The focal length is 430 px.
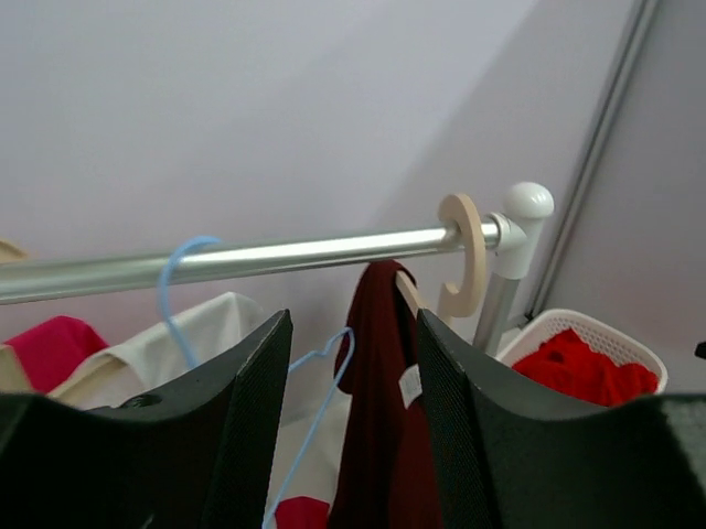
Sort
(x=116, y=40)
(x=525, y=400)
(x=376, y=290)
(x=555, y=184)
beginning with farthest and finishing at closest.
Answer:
(x=555, y=184) → (x=376, y=290) → (x=116, y=40) → (x=525, y=400)

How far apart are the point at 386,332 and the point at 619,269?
63.7 centimetres

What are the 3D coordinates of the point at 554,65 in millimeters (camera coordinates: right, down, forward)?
(309, -317, 669)

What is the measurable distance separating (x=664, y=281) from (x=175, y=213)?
0.82 m

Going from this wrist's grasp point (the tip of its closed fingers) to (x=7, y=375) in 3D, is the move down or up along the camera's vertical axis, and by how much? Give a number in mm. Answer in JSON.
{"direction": "down", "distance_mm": 40}

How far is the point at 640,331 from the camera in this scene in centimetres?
84.3

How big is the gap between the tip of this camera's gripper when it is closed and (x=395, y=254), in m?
0.11

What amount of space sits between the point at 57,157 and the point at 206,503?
42.3 cm

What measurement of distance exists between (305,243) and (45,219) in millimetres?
320

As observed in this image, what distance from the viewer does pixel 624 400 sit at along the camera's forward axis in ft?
2.40

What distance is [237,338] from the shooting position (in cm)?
42.7

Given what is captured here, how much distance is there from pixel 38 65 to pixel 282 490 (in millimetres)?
588

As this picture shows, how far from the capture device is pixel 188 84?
41.1cm

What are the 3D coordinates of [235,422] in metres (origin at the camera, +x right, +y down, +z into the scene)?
(-0.024, 0.030, 0.085)

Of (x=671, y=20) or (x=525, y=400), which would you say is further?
(x=671, y=20)

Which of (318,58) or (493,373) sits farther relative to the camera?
(318,58)

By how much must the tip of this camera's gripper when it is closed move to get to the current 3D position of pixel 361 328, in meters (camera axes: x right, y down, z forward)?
(0.007, 0.057, 0.379)

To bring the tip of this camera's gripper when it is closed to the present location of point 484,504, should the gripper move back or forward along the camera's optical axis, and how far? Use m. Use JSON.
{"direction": "back", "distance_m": 0.076}

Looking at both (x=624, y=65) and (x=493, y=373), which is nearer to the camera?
(x=493, y=373)

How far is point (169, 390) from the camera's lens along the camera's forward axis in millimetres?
81

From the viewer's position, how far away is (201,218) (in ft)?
1.61

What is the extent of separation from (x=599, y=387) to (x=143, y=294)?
0.74m

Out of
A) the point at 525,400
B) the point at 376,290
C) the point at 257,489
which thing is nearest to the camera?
the point at 525,400

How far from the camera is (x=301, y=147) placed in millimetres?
511

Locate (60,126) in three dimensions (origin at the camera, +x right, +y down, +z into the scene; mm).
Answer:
(-260, -125, 374)

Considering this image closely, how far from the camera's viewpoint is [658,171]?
738 millimetres

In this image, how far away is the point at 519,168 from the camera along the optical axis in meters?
0.75
